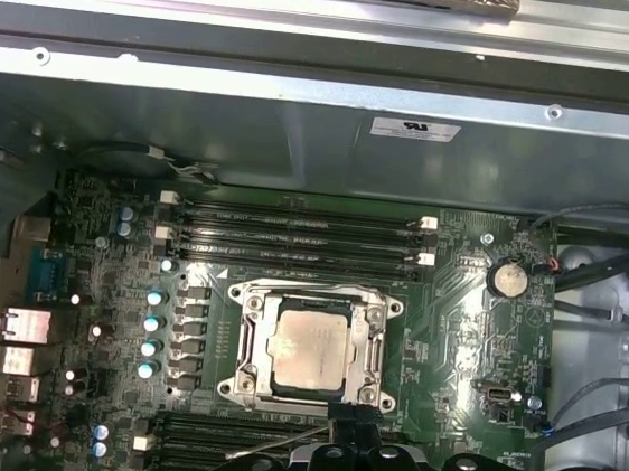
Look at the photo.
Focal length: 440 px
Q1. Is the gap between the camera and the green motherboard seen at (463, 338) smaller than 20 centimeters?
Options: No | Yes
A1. No

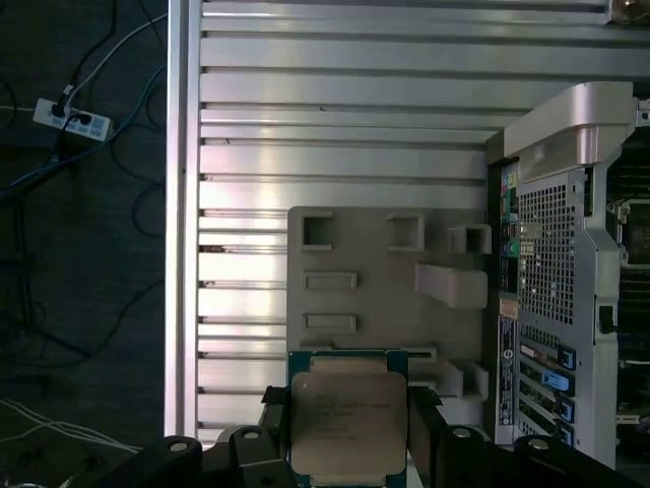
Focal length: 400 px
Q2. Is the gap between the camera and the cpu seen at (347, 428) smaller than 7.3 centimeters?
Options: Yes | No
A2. No

